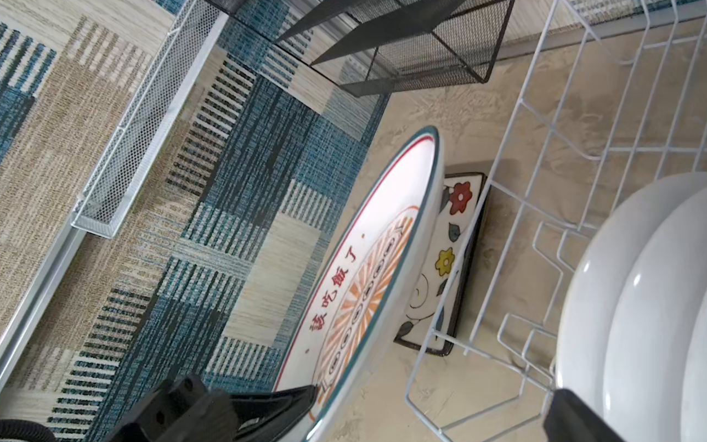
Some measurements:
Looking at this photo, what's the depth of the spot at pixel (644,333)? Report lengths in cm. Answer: 15 cm
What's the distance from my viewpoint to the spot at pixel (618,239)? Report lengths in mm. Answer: 173 mm
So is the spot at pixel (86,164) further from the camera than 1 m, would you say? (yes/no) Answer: no
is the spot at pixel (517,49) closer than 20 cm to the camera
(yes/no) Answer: no
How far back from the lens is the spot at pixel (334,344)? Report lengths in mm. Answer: 252 mm
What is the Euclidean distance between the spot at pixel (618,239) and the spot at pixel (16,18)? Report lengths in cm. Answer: 77 cm
